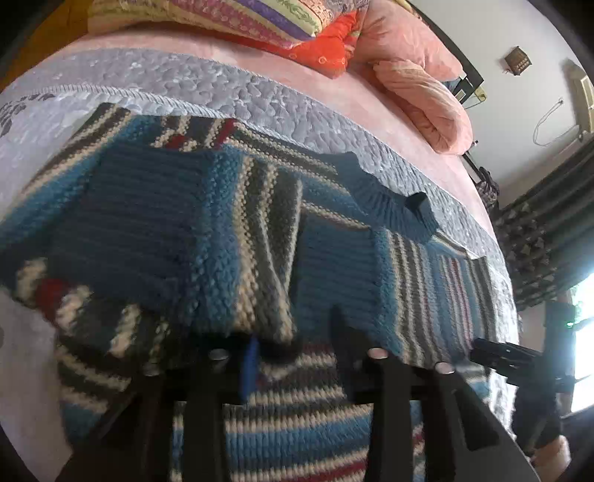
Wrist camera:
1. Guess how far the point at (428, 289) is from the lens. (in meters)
roughly 0.214 meters
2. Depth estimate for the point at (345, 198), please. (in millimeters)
roughly 209 millimeters
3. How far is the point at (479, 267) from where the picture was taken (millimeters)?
roughly 302 millimeters
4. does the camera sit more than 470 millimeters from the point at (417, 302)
no
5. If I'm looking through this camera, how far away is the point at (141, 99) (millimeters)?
roughly 150 millimeters
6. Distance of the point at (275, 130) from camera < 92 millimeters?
no
